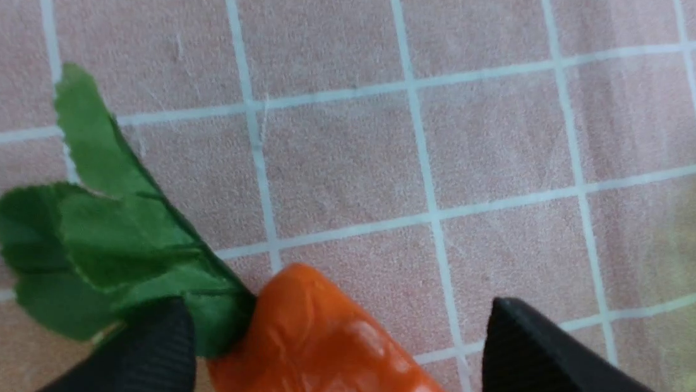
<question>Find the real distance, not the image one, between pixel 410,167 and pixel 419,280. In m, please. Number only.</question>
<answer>0.034</answer>
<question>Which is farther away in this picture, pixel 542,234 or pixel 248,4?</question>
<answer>pixel 542,234</answer>
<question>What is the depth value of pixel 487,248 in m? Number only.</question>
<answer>0.179</answer>
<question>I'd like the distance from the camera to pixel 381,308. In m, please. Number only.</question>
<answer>0.168</answer>
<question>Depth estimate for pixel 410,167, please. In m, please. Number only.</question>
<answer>0.172</answer>
